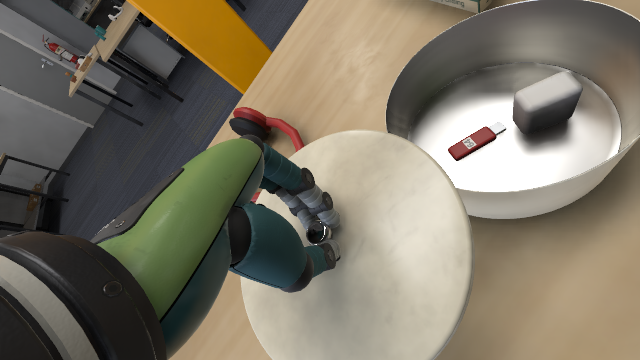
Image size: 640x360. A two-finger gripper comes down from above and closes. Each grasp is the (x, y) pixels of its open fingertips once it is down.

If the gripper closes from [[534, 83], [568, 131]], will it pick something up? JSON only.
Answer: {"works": true}

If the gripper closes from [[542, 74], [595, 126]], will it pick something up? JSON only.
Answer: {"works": true}

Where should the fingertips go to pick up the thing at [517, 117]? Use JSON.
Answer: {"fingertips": [[517, 88], [575, 133]]}

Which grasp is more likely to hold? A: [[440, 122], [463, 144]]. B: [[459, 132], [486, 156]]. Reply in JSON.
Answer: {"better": "B", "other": "finger_hits_object"}

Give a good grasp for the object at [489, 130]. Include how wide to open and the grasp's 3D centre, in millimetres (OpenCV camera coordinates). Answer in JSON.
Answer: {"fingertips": [[461, 126], [487, 162]], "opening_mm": 57, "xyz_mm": [178, -42, 293]}

